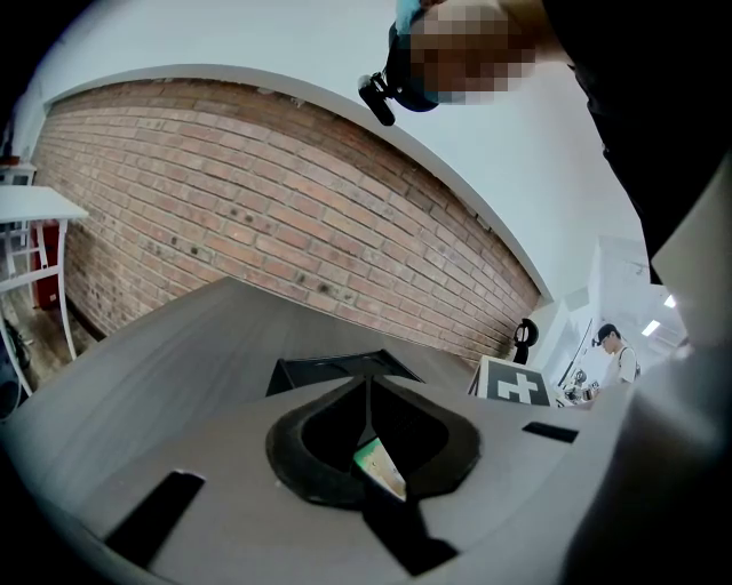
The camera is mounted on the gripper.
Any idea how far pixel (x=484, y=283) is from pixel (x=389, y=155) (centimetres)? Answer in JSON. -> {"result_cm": 77.3}
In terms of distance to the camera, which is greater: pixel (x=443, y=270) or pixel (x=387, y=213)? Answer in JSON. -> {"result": "pixel (x=443, y=270)"}
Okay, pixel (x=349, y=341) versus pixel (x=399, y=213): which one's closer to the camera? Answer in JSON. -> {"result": "pixel (x=349, y=341)"}
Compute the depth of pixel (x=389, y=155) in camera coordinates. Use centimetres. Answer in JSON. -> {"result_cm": 54.3}
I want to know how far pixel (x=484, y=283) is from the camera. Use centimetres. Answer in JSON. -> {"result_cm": 82.5}
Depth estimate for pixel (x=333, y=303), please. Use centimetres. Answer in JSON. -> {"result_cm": 63.6}
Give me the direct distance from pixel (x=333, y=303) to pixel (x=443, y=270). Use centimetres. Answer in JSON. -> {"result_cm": 49.5}
